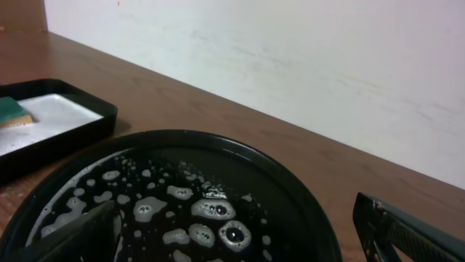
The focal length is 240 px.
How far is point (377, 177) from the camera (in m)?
0.50
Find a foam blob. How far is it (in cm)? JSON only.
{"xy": [235, 233], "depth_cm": 29.0}
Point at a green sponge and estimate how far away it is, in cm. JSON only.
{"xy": [15, 116], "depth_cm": 35.6}
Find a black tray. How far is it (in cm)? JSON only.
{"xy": [23, 160], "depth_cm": 29.2}
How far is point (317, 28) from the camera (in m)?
0.52
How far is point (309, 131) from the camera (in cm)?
61.6
